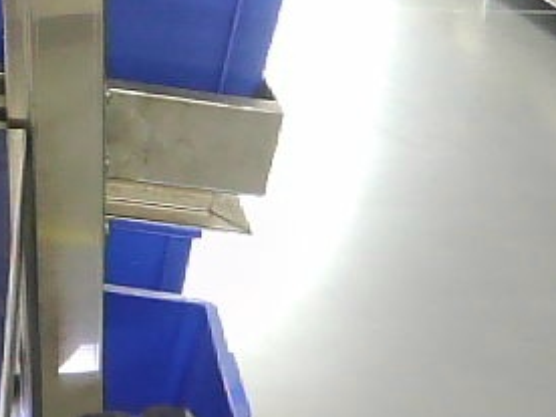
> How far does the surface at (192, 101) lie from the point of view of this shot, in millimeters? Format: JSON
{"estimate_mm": 719}
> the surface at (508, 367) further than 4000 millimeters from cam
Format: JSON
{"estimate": false}
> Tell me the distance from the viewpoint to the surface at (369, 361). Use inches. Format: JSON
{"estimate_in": 74.3}
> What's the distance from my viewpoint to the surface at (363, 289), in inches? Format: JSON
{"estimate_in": 84.0}
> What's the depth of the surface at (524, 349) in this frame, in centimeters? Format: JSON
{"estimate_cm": 197.7}
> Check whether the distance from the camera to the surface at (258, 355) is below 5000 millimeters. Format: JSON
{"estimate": true}
